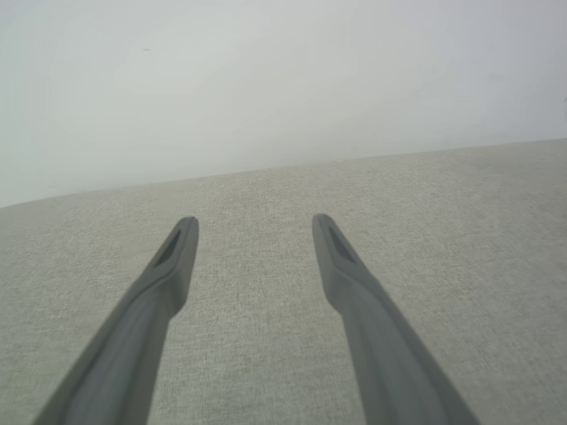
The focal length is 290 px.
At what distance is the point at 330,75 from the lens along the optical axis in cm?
52.4

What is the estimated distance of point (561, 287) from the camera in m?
0.208

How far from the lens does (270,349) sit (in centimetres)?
18.1

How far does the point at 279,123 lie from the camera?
56.0cm

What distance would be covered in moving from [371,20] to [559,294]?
1.575 ft

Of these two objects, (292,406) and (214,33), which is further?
(214,33)

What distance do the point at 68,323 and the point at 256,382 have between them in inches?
5.76

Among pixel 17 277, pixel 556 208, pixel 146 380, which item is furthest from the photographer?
pixel 556 208

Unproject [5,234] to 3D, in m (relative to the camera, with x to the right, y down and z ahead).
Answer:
(-0.326, 0.026, 0.314)

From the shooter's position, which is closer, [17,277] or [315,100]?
[17,277]

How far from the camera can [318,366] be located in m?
0.172

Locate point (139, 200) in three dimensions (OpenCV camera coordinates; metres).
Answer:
(-0.181, -0.016, 0.355)

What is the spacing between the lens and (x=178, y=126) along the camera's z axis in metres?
0.543

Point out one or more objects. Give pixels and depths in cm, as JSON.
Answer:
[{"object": "pale wall", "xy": [270, 77], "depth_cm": 51.5}]

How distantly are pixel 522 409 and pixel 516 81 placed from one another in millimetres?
653

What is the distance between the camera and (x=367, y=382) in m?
0.062

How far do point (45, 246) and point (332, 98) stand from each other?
499mm

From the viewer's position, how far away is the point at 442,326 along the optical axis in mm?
190
